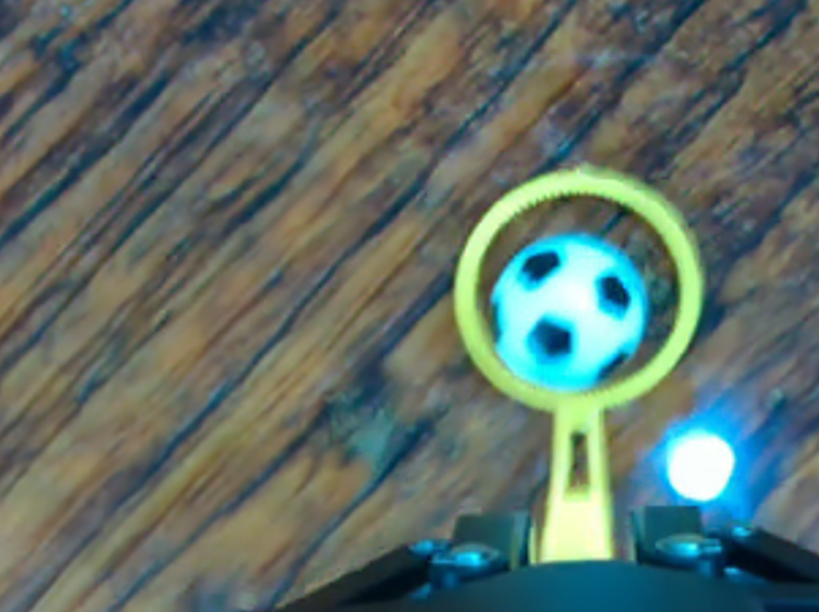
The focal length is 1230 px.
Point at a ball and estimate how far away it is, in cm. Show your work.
Position in the image: (570, 286)
Opposite edges: (570, 235), (570, 390)
Size in pixels = 390 − 235 = 155 px
Physical size ≈ 3.4 cm
Distance = focal length × physical size ÷ size in pixels = 1230 × 3.4 ÷ 155 = 27.0 cm
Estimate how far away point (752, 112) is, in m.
0.299
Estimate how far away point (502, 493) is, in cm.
30.4
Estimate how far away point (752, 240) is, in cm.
30.2
